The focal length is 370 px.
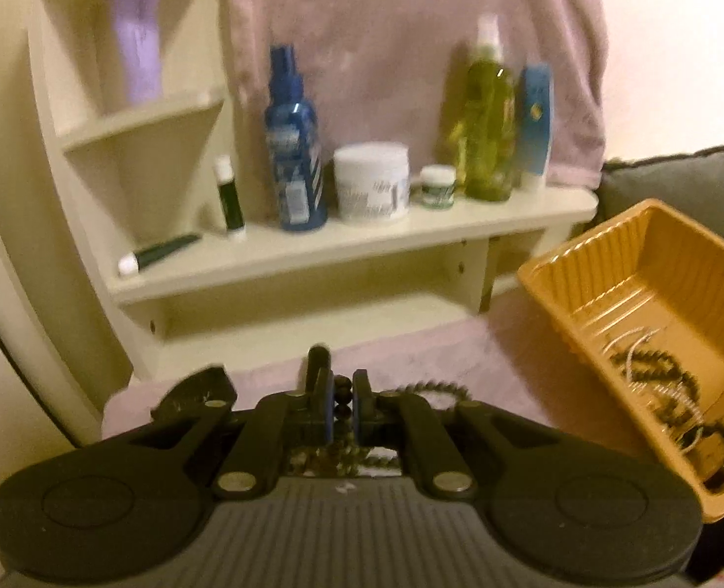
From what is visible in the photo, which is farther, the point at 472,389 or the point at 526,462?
the point at 472,389

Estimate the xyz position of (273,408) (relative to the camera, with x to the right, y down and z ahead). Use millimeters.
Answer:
(-23, 31, 93)

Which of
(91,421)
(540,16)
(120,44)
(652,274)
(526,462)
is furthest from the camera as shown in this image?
(91,421)

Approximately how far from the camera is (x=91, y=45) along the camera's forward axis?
7.36 inches

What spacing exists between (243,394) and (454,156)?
0.956 feet

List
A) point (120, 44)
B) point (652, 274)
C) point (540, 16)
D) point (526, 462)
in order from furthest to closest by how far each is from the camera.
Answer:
point (652, 274) > point (540, 16) > point (120, 44) > point (526, 462)

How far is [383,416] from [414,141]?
28.8 cm

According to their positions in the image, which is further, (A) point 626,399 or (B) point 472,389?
(B) point 472,389

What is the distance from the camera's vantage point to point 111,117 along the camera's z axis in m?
0.178

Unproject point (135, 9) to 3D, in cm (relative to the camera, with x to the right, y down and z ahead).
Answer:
(-16.2, -20.7, 16.6)

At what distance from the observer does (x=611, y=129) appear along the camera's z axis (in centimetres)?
41.5

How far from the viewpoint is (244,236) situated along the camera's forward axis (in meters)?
0.299

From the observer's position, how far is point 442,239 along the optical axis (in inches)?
11.51

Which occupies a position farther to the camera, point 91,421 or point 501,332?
point 91,421

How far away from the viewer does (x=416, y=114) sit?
31.0 cm

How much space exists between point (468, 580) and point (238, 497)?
4.0 cm

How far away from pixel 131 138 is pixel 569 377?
43.5 cm

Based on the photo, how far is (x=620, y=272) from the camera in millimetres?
320

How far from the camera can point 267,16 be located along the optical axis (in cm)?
23.2

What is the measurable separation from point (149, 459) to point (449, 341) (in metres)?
0.281

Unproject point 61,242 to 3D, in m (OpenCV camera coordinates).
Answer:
(-0.323, -0.055, 0.296)

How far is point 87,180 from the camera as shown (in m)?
0.215

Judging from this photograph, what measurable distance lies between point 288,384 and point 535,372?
201mm
